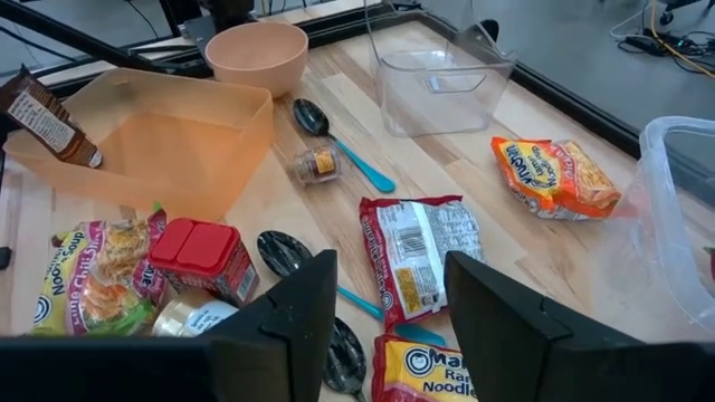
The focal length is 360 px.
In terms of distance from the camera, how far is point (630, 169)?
45.6 centimetres

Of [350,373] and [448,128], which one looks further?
[448,128]

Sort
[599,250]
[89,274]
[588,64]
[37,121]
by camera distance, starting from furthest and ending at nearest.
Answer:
[588,64] → [37,121] → [599,250] → [89,274]

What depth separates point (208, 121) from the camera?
53.0 centimetres

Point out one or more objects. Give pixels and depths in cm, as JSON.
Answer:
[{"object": "silver packet", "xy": [413, 251], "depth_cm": 33.3}]

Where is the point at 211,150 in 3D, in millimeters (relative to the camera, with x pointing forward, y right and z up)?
(492, -197, 72)

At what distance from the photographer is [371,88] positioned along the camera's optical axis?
58.7 cm

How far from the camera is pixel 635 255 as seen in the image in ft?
0.86

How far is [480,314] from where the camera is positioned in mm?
81

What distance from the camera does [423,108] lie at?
0.47 meters

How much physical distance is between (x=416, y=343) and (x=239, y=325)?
0.25m

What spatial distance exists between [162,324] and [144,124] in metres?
0.37

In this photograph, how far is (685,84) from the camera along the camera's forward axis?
222.3 centimetres

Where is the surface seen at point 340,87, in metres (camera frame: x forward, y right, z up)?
(0.591, -0.027, 0.188)

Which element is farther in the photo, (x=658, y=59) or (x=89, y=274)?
(x=658, y=59)

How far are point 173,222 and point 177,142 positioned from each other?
24.2 cm

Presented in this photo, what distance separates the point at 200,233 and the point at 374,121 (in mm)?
313

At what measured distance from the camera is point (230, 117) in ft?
1.69
